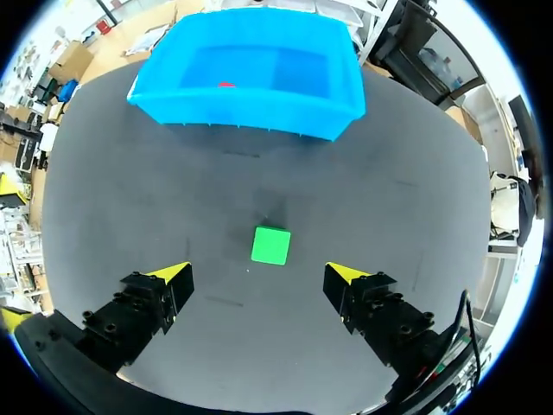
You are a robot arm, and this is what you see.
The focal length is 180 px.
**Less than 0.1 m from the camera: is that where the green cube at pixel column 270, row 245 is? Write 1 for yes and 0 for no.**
0

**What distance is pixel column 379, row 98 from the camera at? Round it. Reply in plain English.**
It's about 0.19 m away.

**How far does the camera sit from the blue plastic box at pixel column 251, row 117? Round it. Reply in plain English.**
Somewhere near 0.16 m.

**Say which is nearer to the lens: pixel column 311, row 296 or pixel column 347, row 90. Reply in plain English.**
Pixel column 347, row 90 is nearer.

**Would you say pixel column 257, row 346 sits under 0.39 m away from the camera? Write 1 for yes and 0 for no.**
1

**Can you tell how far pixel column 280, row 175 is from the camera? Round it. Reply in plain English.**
Estimated at 0.18 m.

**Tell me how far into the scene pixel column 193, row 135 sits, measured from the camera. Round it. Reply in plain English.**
Pixel column 193, row 135 sits about 0.19 m away.

